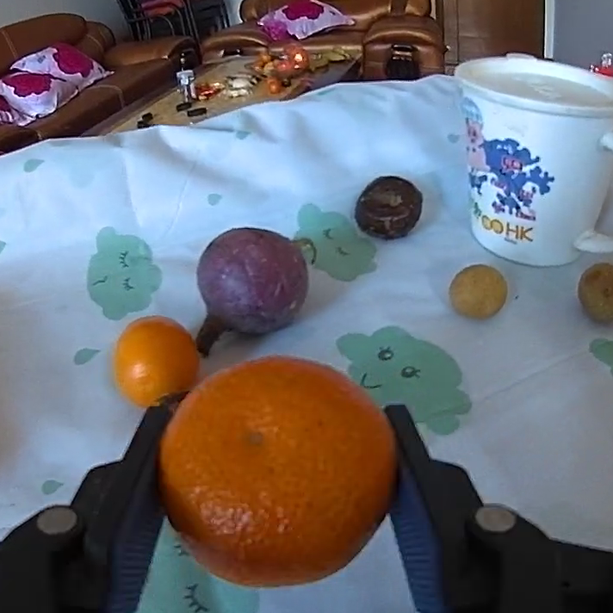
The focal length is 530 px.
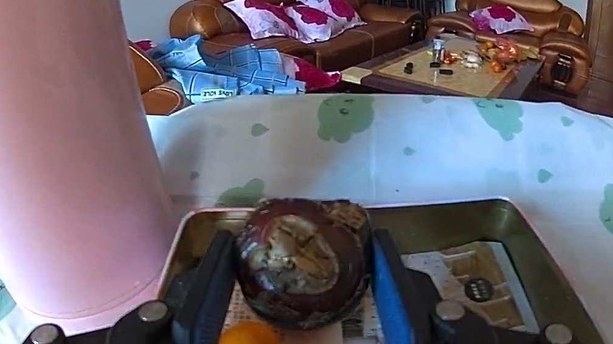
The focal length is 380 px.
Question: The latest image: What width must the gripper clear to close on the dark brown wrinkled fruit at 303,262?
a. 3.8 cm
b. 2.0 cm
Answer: a

